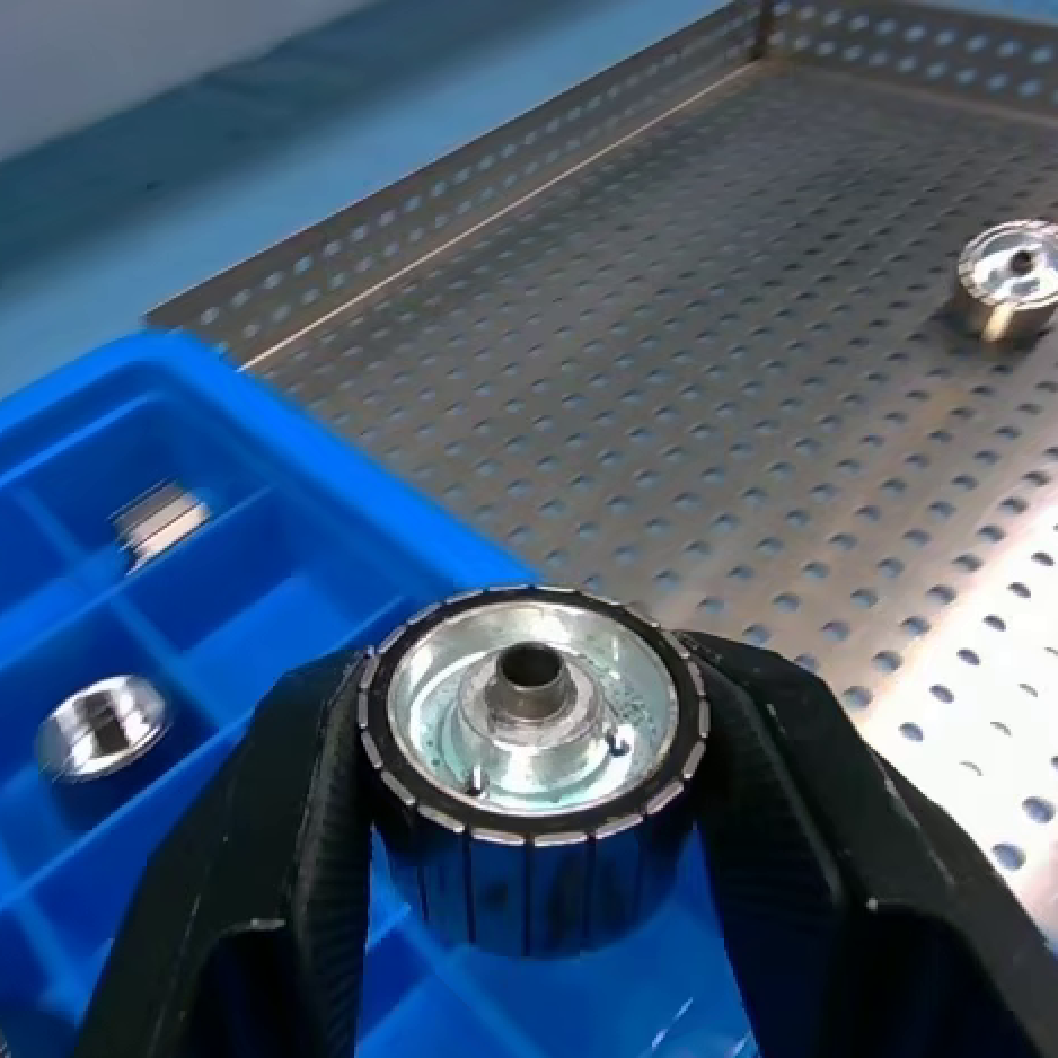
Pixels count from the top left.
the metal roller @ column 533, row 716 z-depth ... 8.8 centimeters
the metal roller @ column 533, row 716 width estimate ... 3.0 centimeters
